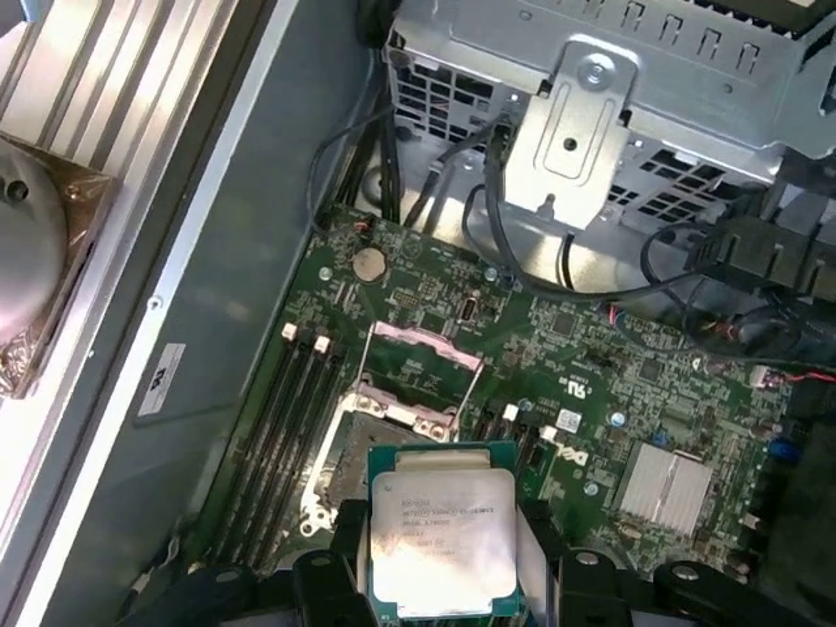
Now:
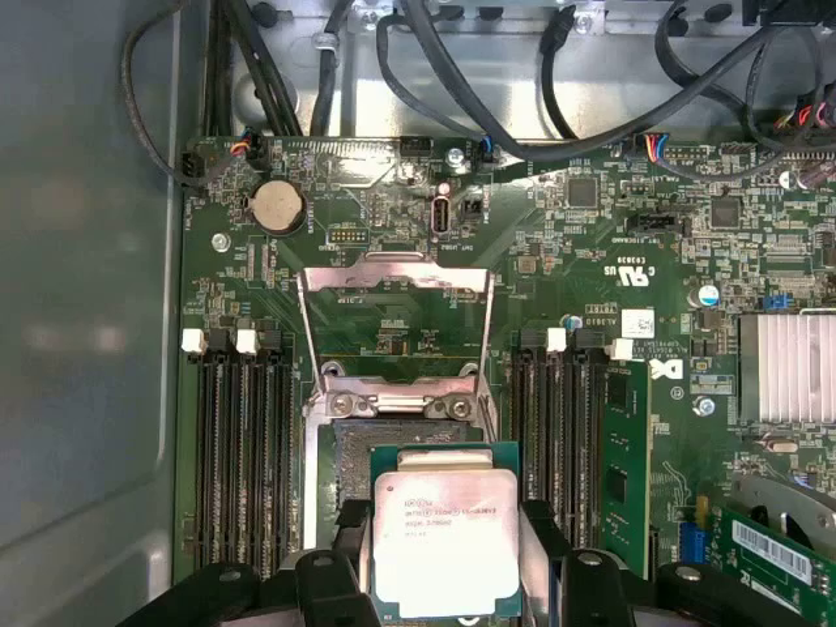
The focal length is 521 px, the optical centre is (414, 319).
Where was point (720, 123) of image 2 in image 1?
[668, 312]
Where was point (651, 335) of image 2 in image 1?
[574, 431]
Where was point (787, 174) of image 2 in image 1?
[698, 360]
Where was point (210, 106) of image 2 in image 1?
[347, 180]
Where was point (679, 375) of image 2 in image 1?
[583, 463]
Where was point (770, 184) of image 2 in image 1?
[685, 363]
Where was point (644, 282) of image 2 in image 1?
[582, 396]
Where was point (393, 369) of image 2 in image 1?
[403, 392]
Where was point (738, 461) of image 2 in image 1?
[600, 532]
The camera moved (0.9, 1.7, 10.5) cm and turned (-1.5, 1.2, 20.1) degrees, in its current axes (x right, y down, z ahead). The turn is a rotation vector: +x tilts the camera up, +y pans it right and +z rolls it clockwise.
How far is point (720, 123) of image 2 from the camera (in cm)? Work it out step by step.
Match in image 1: (668, 312)
Lens distortion: small
With the camera's turn undone = (668, 312) rotated by (1.5, -1.2, -20.1) degrees = (636, 214)
Disparity in y = 214 − 123 = 91 px
Pixels from centre = 214 − 319 = -105 px
Depth = (focal length × move down − pixels from centre × move ahead) / disparity = (521 × 1.7 − (-105) × 10.5) / 91 = (885.7 − (-1102.5)) / 91 = 1988.2 / 91 = 21.8 cm
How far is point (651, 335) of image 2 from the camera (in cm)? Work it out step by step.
Match in image 1: (574, 431)
Lens distortion: small
With the camera's turn undone = (574, 431) rotated by (1.5, -1.2, -20.1) degrees = (588, 357)
Disparity in x = 588 − 651 = -63 px
Pixels from centre = 588 − 414 = 174 px
Depth = (focal length × move right − pixels from centre × move ahead) / disparity = (521 × 0.9 − 174 × 10.5) / (-63) = (468.9 − 1827) / (-63) = -1358.1 / (-63) = 21.6 cm
